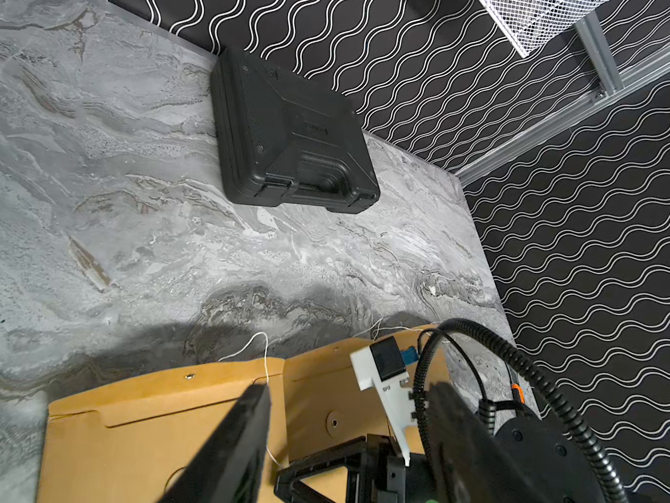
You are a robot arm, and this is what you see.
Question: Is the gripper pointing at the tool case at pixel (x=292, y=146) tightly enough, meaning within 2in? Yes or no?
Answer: no

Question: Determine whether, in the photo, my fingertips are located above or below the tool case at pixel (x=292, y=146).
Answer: below

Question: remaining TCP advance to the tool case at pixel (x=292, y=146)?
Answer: 34.6cm

